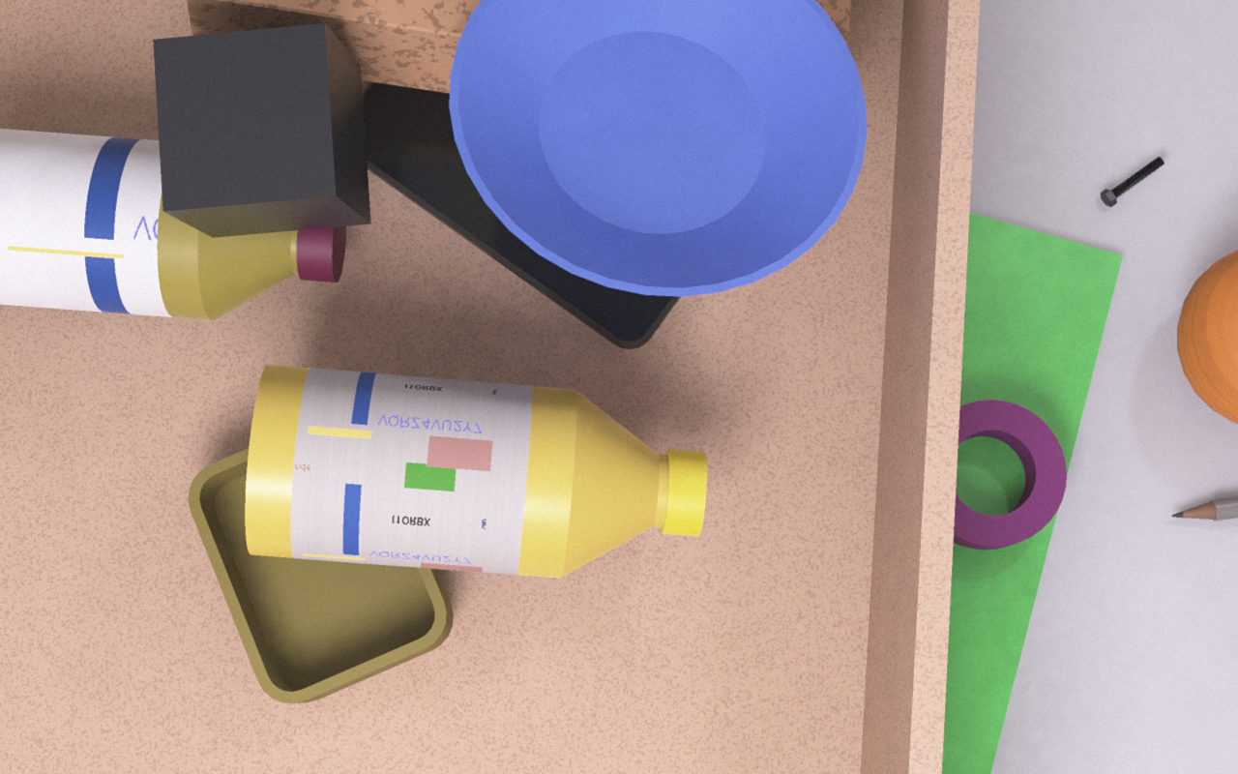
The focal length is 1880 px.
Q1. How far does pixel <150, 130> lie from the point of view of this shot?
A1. 29.0 in.

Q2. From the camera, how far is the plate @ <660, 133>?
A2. 25.2 in.

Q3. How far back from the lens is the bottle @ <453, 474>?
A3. 24.6 in.

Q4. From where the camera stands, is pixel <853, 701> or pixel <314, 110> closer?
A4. Pixel <314, 110>.

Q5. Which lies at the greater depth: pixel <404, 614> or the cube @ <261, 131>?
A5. Pixel <404, 614>.

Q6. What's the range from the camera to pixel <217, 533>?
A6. 27.3 in.

